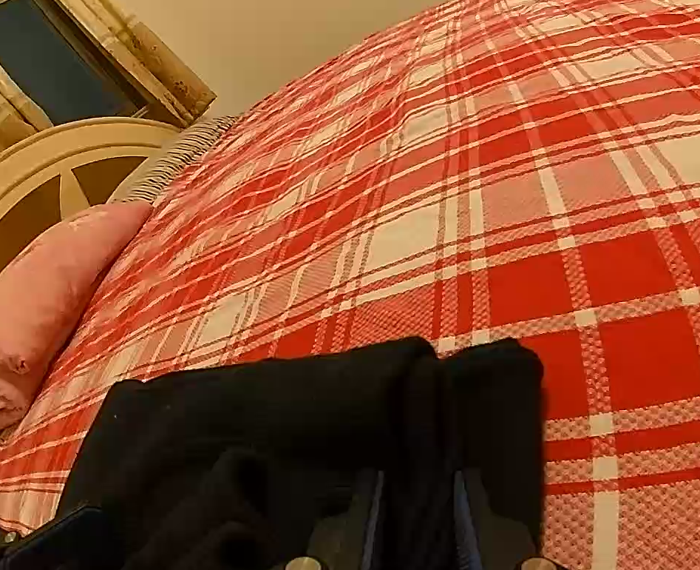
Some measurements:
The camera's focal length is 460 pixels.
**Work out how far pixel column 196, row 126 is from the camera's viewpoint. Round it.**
132 centimeters

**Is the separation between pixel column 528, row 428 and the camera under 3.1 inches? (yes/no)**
No

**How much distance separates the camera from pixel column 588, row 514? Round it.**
9 centimeters

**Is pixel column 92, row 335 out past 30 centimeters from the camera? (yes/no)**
Yes

